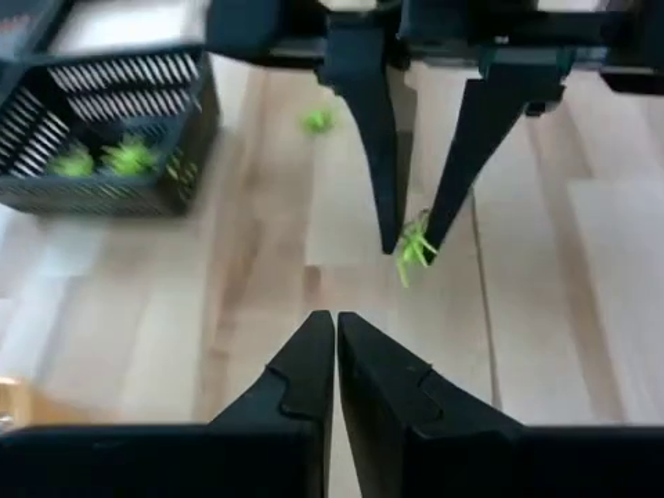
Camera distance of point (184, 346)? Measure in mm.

Roughly 221 mm.

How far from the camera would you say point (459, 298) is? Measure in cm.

I'd estimate 21.1 cm.

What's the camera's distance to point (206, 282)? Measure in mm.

Approximately 239 mm.

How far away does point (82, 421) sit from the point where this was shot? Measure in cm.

That's 20.4 cm.

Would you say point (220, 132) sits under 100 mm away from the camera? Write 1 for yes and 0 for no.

0

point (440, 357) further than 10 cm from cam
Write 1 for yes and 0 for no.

1

